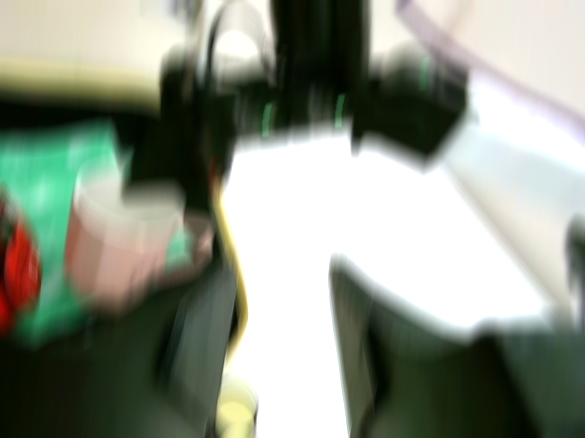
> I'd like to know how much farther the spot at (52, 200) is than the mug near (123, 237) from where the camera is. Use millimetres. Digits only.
128
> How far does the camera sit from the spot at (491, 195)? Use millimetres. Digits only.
857
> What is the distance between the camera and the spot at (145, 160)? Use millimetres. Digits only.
291
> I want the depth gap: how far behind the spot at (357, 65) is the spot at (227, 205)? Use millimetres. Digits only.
337
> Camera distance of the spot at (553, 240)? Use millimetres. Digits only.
756
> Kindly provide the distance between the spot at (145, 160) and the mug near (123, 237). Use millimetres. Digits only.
70
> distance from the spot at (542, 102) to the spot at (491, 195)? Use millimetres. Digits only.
223
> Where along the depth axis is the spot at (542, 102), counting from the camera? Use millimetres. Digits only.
748
